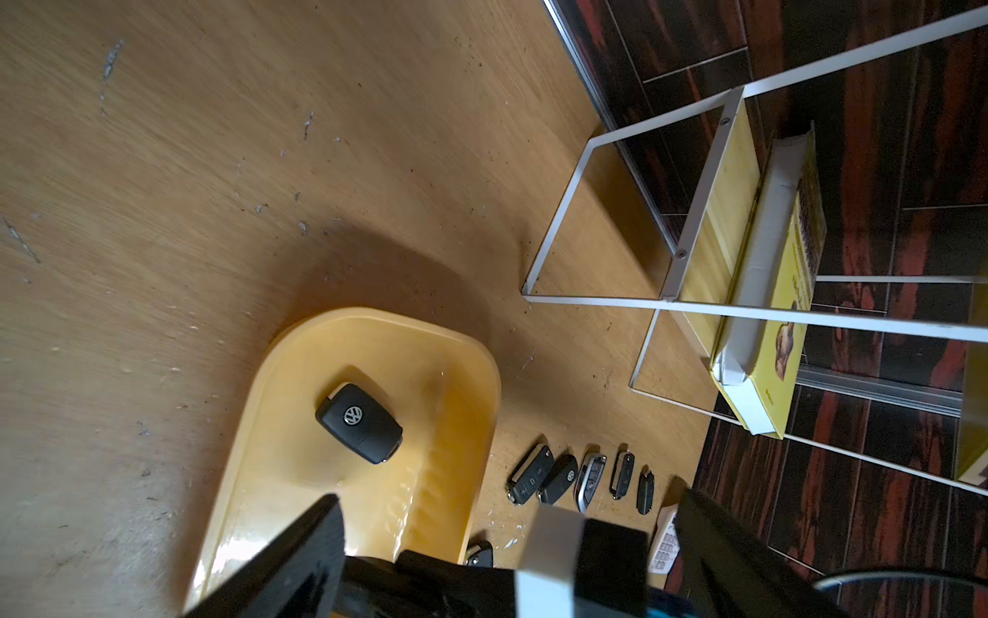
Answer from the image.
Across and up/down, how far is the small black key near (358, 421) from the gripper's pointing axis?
Shift 10.9 centimetres left and 9.4 centimetres down.
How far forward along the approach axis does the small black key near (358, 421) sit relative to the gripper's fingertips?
Around 13.1 centimetres to go.
